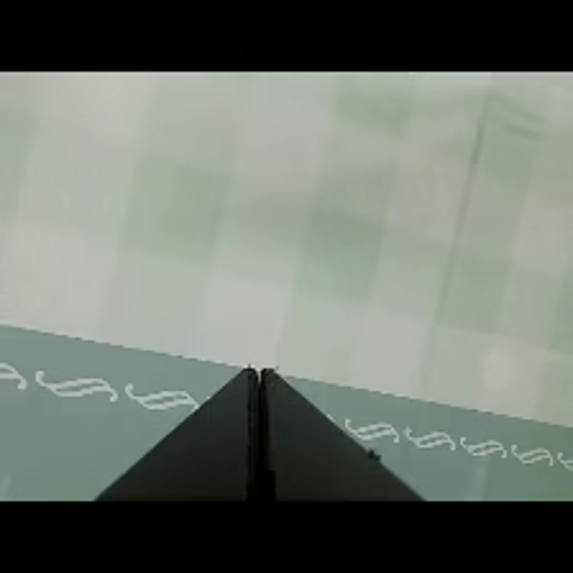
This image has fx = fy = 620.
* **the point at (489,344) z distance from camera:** 31.7 centimetres
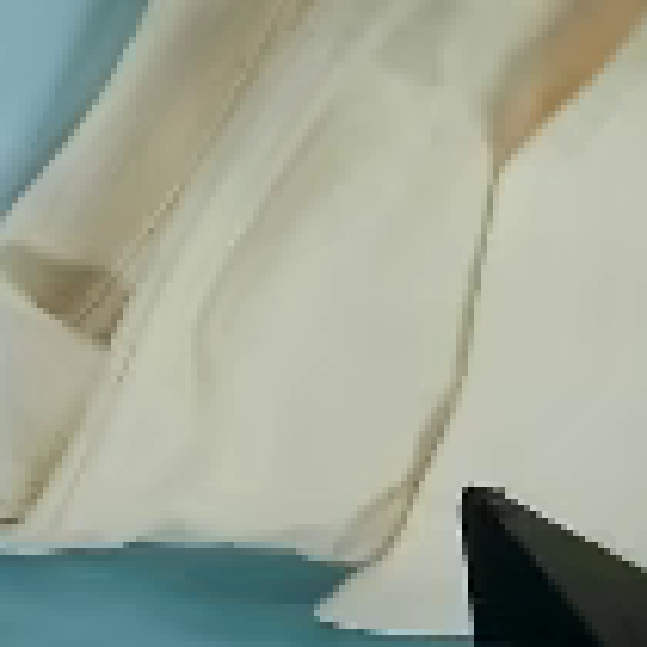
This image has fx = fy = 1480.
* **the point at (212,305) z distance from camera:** 25.9 centimetres
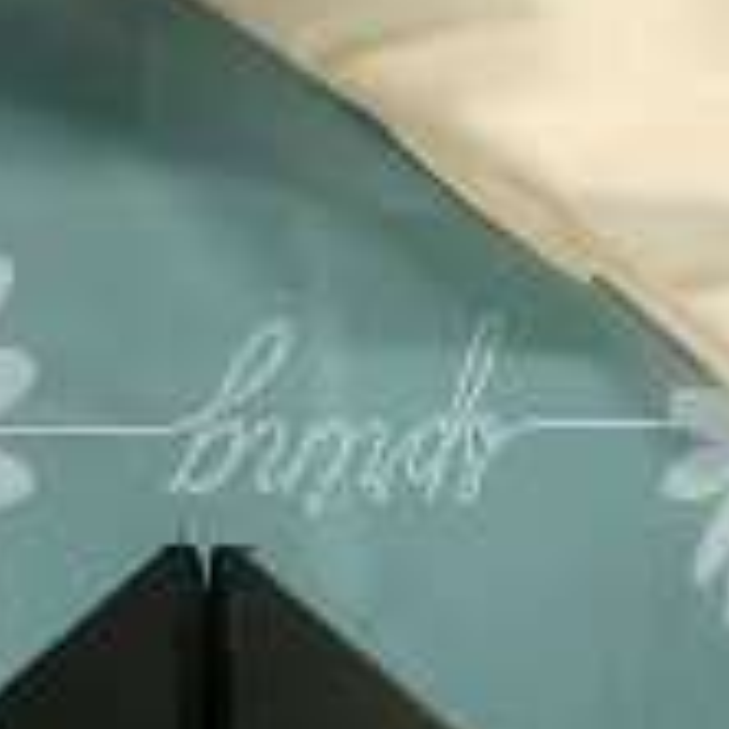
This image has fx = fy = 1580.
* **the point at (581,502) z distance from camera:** 40.7 centimetres
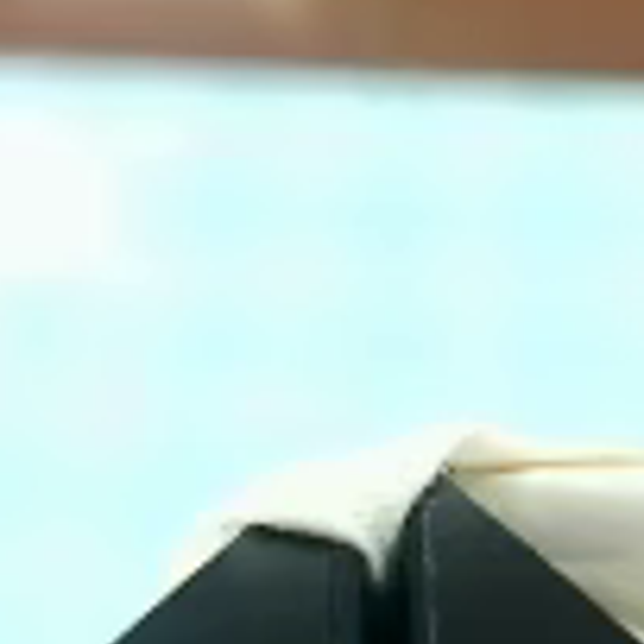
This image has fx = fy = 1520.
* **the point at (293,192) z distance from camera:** 71.6 centimetres
